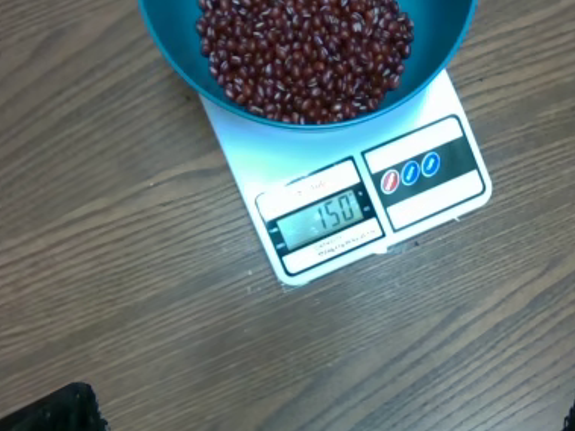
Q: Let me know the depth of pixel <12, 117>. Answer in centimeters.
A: Somewhere near 35.1 centimeters.
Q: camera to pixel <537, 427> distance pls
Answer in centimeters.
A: Close to 31.0 centimeters.
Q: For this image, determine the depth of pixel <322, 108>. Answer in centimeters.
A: Somewhere near 28.1 centimeters.
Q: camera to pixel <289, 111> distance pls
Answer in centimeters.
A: Roughly 28.3 centimeters from the viewpoint.
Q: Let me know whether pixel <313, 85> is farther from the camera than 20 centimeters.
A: Yes.
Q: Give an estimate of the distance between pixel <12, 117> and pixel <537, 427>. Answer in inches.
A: Approximately 16.1 inches.
